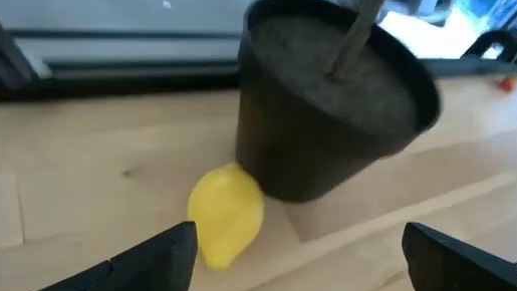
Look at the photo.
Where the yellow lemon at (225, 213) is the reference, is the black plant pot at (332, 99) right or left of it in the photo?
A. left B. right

B. right

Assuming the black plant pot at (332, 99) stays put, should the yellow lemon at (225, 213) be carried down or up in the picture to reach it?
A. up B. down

A. up

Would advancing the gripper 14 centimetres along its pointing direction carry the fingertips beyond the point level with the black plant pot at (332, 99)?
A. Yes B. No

A. Yes

